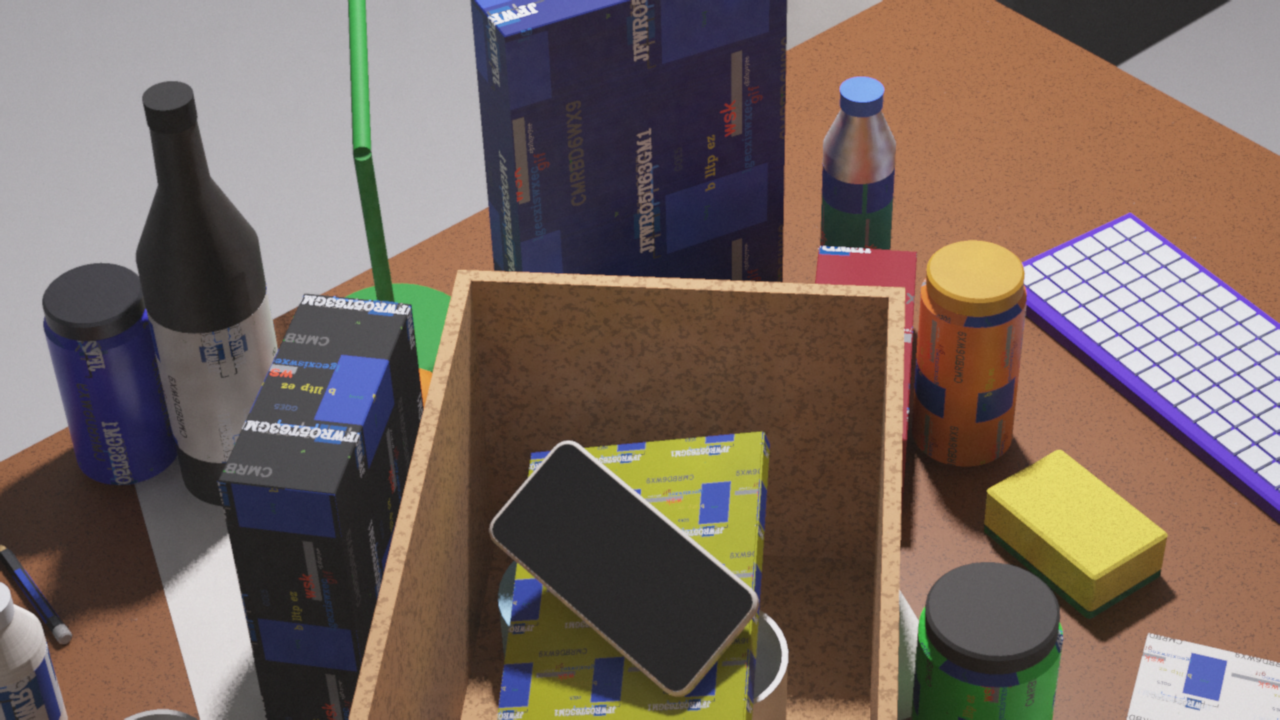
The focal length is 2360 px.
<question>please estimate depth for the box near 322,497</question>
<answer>1.26 metres</answer>
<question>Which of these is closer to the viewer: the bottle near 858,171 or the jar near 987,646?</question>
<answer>The jar</answer>
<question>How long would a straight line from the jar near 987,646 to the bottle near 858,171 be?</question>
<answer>0.46 metres</answer>
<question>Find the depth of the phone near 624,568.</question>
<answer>1.28 metres</answer>
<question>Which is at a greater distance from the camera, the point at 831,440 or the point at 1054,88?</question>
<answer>The point at 1054,88</answer>
